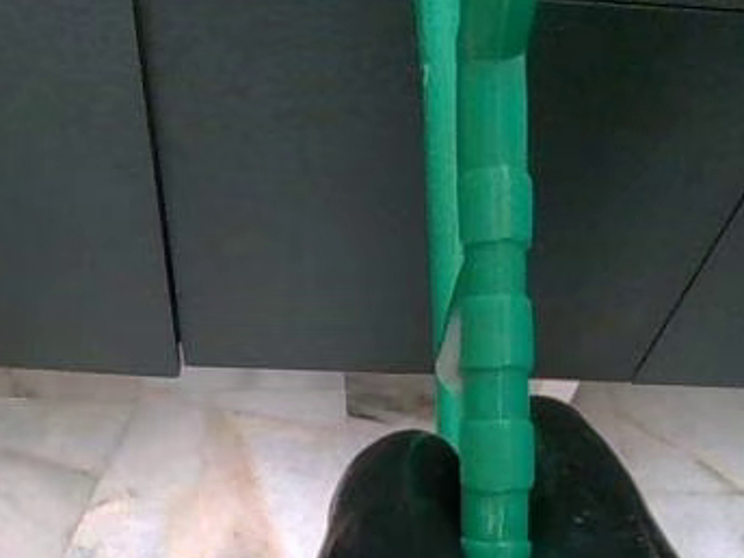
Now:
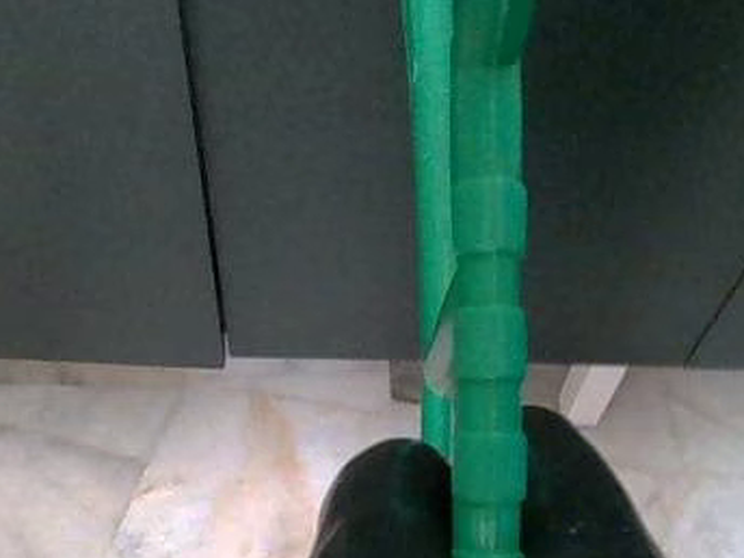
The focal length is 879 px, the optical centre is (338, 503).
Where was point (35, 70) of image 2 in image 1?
out of view
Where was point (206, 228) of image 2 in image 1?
[161, 234]
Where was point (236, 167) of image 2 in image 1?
[192, 174]
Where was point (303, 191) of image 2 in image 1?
[258, 199]
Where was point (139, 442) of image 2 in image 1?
[93, 455]
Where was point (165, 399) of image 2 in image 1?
[120, 412]
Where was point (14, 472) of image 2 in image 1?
out of view
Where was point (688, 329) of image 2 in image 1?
[636, 345]
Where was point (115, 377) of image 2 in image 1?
[70, 390]
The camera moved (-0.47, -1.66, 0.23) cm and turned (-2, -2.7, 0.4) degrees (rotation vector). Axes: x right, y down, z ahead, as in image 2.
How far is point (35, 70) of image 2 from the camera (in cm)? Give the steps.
Match in image 1: out of view, so can't triangulate
Depth ≈ 47.2 cm
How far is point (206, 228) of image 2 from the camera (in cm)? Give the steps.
Match in image 1: (161, 234)
Lens distortion: small
With the camera's turn undone = (161, 234) rotated by (2, 2.7, -0.4) degrees = (200, 204)
Disparity in y = 204 - 228 = -24 px
Pixels from centre = 204 - 503 = -299 px
Depth = (focal length × move down - pixels from centre × move ahead) / disparity = (879 × (-1.66) - (-299) × 0.23) / (-24) = (-1459.14 - (-68.77)) / (-24) = -1390.37 / (-24) = 57.9 cm
